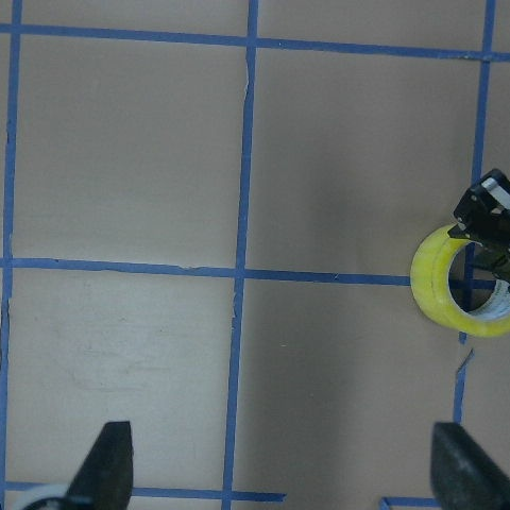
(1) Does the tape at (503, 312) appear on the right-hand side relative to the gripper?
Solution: yep
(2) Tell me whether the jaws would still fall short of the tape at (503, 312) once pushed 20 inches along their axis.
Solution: nope
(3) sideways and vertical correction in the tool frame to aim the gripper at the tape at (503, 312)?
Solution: 9.7 inches right, 1.2 inches down
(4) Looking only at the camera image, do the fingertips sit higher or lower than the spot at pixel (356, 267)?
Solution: lower
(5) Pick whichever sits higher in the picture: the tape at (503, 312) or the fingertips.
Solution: the tape at (503, 312)
